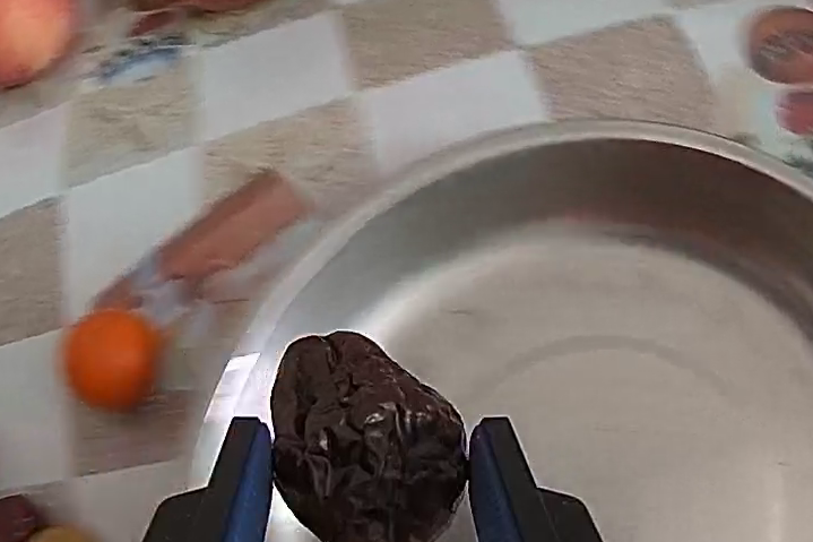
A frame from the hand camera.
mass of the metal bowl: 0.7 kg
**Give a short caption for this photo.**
A gripper holds a dark wrinkled object by a metal bowl on a checkered tablecloth.

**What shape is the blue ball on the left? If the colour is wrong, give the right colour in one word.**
Orange

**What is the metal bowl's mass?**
0.7 kg

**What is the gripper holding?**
It is holding a dark brown, wrinkled object that looks like a dried fruit.

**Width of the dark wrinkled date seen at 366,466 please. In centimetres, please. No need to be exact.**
4

